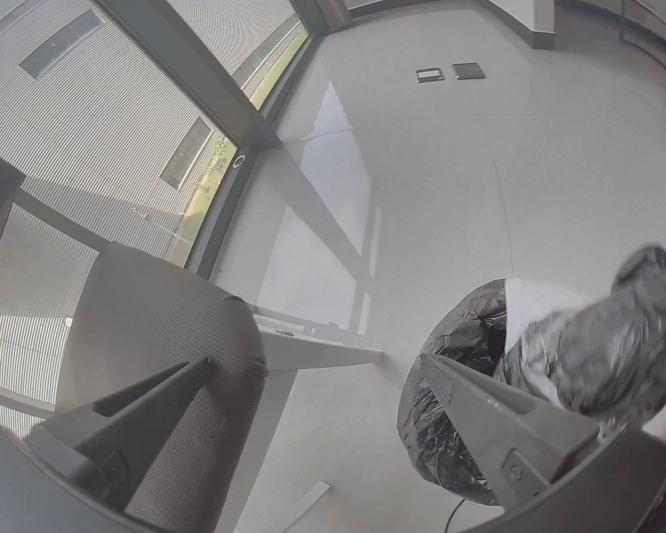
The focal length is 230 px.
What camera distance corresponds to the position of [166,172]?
0.627 meters

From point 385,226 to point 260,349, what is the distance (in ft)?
1.741

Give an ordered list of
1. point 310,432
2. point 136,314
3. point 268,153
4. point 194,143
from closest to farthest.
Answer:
1. point 136,314
2. point 310,432
3. point 194,143
4. point 268,153

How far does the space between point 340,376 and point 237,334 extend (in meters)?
0.452

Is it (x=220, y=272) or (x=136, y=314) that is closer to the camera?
(x=136, y=314)

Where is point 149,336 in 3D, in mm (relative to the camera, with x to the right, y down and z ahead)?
(-108, 44, 108)

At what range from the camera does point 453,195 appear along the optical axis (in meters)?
0.541

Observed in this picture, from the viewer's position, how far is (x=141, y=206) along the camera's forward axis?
1.847 feet

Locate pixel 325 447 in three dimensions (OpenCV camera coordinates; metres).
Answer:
(-0.006, 0.404, 0.434)

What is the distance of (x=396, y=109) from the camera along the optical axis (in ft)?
2.386

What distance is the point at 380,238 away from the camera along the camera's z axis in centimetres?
57.8

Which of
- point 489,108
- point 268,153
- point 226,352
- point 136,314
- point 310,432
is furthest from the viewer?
point 268,153

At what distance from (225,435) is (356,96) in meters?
1.126

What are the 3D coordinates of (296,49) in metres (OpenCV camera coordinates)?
(-0.227, -1.589, 1.230)

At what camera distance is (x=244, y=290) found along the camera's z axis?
26.36 inches

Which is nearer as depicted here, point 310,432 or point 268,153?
point 310,432

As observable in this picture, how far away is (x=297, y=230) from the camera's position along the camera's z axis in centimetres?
68.0

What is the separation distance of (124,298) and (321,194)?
63.3 centimetres

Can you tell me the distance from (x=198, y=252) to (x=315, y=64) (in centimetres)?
139.2

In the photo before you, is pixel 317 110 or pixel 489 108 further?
pixel 317 110

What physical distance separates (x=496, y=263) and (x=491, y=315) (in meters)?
0.293

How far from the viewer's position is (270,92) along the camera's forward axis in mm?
1035

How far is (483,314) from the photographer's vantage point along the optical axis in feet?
0.765
